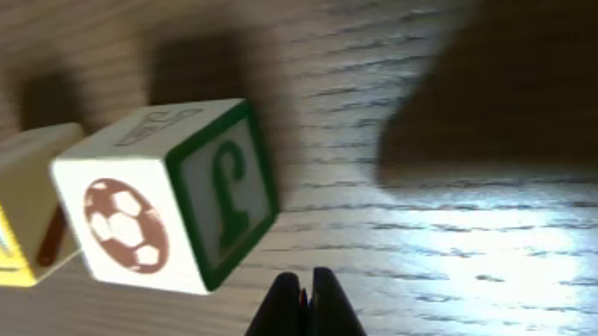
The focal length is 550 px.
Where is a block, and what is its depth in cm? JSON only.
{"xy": [162, 182], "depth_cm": 9.6}
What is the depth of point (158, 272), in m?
0.105
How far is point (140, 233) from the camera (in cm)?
10.3
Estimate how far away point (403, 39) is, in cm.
9.8
